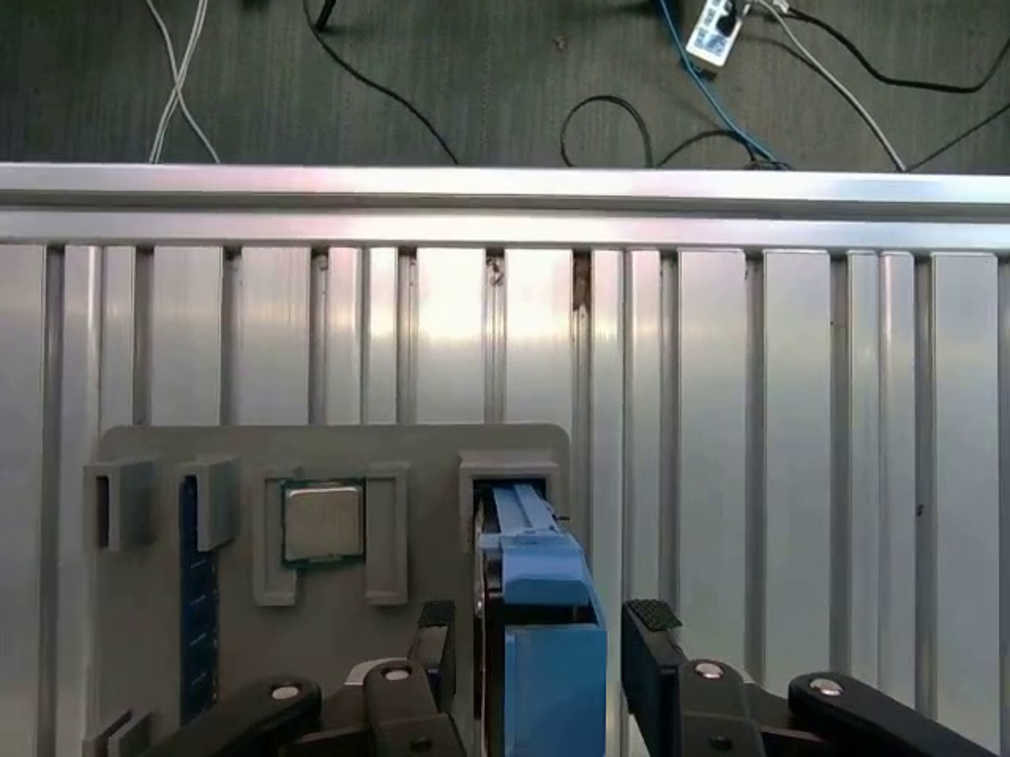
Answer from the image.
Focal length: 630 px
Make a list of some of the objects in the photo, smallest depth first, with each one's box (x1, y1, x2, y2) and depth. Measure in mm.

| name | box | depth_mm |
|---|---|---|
| silver CPU chip | [282, 483, 365, 563] | 264 |
| white power strip | [685, 0, 750, 73] | 1131 |

